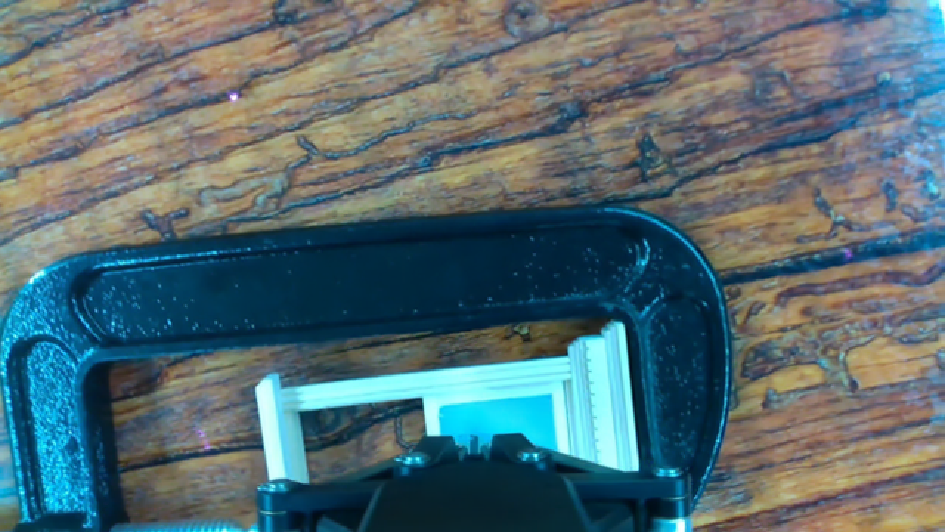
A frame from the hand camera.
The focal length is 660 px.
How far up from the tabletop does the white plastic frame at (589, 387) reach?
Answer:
2.5 cm
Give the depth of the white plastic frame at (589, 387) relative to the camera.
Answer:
26.2 cm
